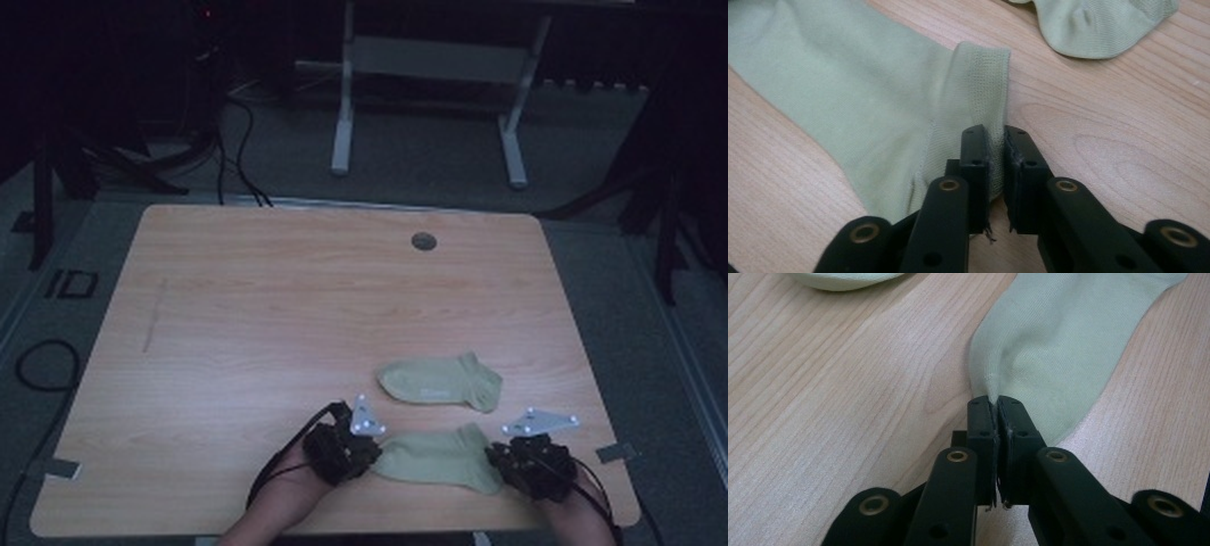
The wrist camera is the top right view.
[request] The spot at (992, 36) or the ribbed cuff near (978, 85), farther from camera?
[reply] spot at (992, 36)
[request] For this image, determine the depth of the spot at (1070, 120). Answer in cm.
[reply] 12.0
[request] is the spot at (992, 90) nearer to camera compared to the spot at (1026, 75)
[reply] yes
